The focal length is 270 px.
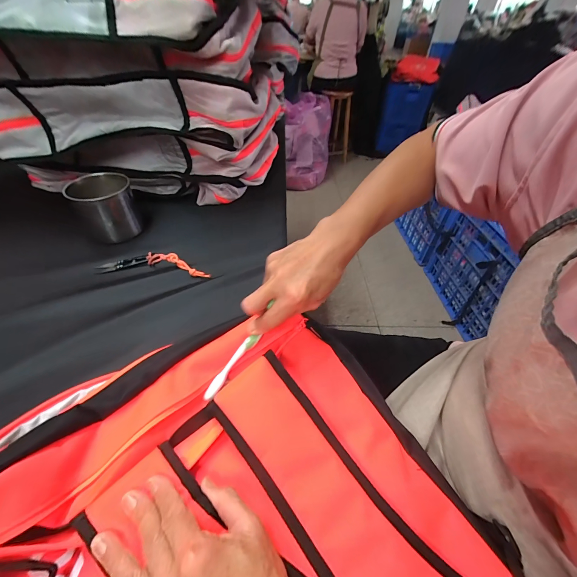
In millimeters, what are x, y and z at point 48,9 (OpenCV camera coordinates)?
(-320, -372, 364)

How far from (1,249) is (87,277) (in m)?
0.21

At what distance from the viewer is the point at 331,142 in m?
2.62

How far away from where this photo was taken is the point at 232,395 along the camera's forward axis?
0.882 ft

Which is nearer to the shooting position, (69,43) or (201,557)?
(201,557)

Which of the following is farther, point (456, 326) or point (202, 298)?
point (456, 326)

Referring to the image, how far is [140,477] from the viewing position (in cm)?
24.5

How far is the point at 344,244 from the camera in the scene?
0.30m

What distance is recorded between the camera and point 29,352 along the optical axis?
35.7 cm

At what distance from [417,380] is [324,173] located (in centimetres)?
223.9

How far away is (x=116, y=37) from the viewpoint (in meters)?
0.38

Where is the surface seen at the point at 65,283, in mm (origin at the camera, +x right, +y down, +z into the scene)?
(-361, -9, 442)

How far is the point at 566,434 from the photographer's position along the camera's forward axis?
15.0cm

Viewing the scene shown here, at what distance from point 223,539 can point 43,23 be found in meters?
0.64

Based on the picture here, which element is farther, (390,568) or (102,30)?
(102,30)

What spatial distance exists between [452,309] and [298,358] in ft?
4.35

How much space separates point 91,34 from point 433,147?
0.49 m

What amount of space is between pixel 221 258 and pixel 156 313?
0.15 m

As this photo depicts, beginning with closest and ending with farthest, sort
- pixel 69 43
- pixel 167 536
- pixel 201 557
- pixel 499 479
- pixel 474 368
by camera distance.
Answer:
1. pixel 201 557
2. pixel 167 536
3. pixel 499 479
4. pixel 474 368
5. pixel 69 43

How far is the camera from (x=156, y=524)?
0.696ft

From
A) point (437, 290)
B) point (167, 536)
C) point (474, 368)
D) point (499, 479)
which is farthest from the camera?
point (437, 290)

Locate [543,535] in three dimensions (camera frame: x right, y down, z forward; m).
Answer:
(0.216, 0.209, 0.232)

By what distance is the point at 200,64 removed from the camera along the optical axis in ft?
1.46
